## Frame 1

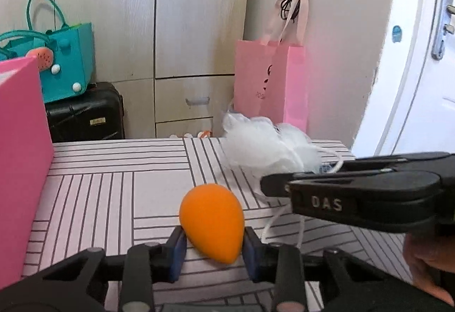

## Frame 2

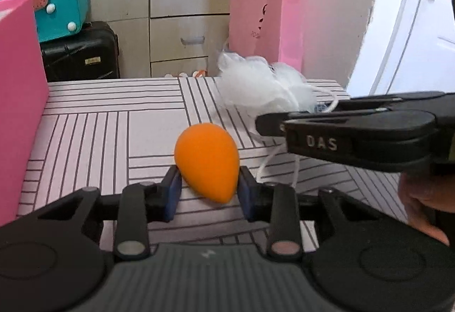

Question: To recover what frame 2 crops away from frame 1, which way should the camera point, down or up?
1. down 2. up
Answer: 2

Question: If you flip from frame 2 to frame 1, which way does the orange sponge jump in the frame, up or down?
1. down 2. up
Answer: 1

